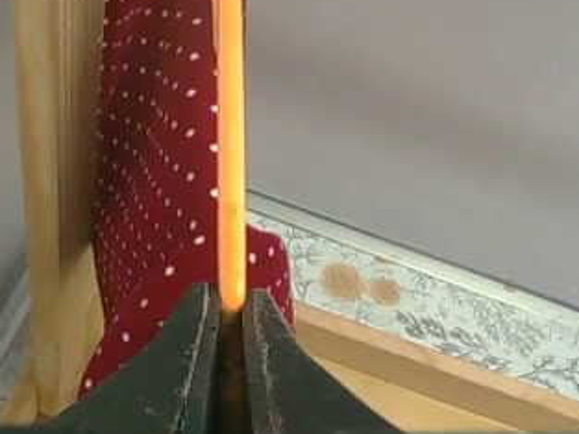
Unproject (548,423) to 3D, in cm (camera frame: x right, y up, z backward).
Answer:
(20.7, -16.6, -59.7)

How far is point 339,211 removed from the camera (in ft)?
2.321

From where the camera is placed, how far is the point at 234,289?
0.443 feet

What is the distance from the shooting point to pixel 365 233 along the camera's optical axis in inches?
27.95

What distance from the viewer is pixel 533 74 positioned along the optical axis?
0.553m

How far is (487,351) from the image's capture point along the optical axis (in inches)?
25.77

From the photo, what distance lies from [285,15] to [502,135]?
7.91 inches

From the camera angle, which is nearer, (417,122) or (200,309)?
(200,309)

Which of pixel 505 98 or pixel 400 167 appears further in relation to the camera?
pixel 400 167

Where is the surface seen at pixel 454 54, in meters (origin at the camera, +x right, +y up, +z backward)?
(0.123, 0.122, -0.554)

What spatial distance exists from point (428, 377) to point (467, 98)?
0.227 meters

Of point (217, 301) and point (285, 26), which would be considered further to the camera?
point (285, 26)

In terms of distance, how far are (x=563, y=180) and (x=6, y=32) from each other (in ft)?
1.480

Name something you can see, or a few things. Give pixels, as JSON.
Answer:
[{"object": "dotted skirt", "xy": [148, 98]}, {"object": "orange hanger", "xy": [222, 43]}]

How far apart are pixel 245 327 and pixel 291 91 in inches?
20.07

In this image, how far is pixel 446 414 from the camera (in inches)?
23.82

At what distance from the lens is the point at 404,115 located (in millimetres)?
606

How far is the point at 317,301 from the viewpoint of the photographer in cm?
63.6
